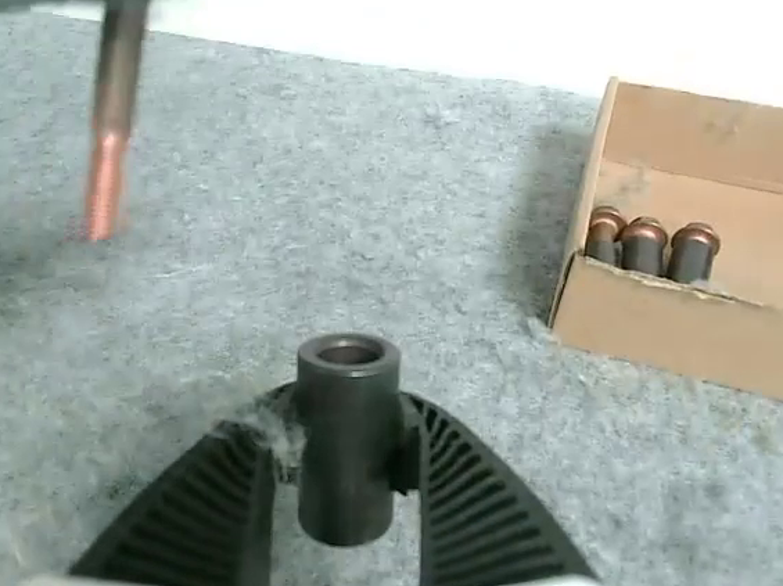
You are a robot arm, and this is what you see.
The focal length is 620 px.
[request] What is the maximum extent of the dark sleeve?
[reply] 4.0 cm.
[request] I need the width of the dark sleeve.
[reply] 1.8 cm, roughly.
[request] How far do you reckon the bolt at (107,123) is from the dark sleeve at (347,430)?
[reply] About 10.3 cm.
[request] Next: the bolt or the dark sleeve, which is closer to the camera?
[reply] Looks like the dark sleeve.
